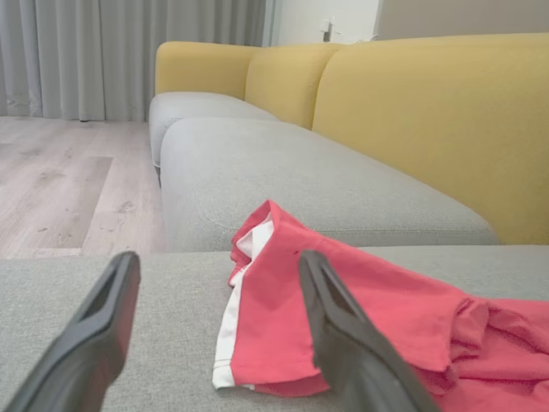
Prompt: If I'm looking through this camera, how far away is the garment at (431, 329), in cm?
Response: 26

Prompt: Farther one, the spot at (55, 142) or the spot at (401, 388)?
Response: spot at (55, 142)

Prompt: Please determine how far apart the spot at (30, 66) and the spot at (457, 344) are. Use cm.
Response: 375

